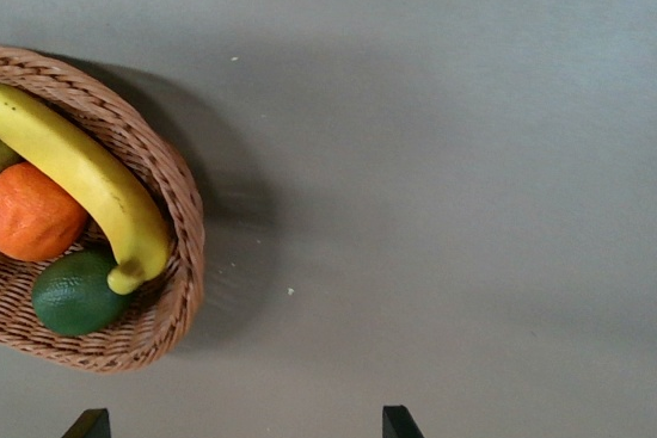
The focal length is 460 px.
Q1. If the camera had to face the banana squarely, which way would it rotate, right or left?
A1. Left

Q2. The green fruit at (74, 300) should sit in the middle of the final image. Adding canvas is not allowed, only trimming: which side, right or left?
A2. Right

